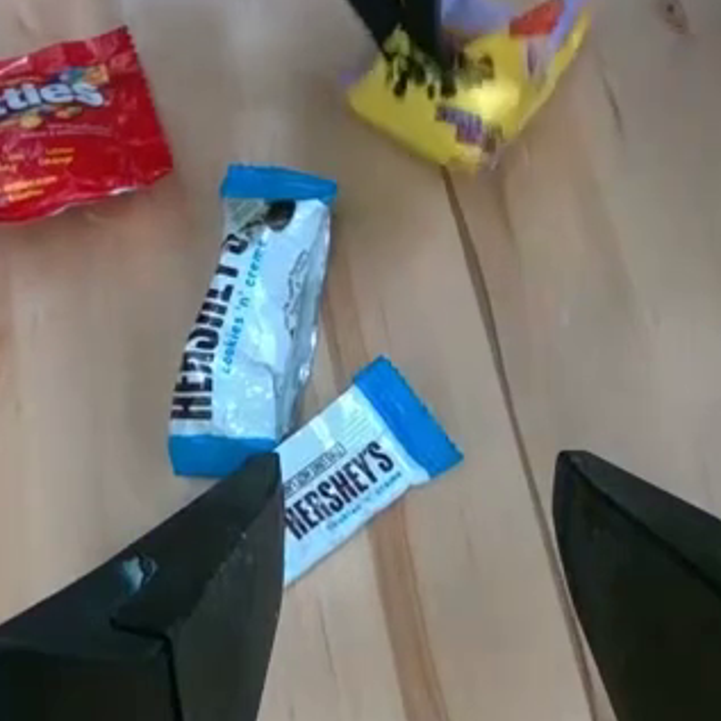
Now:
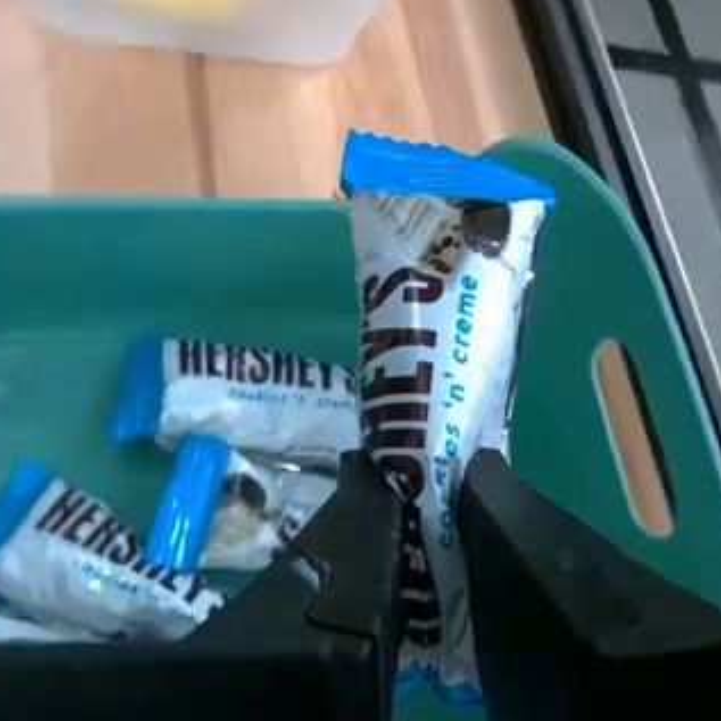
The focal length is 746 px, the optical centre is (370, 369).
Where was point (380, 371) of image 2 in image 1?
moved
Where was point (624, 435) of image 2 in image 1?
out of view
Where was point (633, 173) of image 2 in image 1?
out of view
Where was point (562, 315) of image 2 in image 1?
out of view
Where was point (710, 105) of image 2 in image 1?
out of view
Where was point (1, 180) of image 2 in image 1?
out of view
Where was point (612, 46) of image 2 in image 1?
out of view
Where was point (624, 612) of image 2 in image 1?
on the gripper
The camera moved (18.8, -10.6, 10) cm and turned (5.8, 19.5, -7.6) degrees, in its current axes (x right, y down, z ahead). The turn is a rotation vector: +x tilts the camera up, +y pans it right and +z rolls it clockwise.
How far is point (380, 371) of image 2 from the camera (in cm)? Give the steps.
Same point in image 1: it moved, so can't triangulate
Depth by eye ≈ 10.1 cm
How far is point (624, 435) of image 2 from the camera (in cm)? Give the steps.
Same point in image 1: out of view, so can't triangulate
Depth by eye ≈ 18.4 cm
